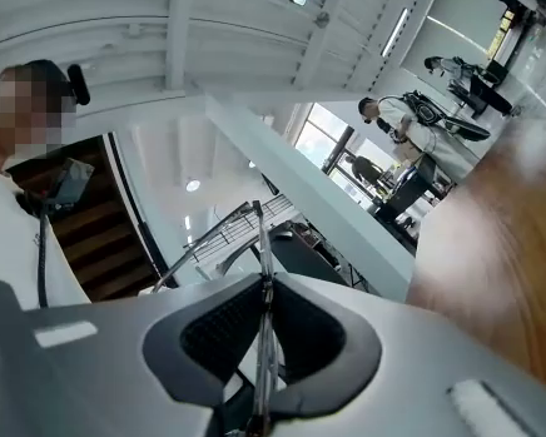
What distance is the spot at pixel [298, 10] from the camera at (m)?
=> 1.3
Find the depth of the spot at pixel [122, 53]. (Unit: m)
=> 0.9
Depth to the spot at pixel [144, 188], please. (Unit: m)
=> 1.0
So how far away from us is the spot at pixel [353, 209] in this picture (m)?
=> 1.1
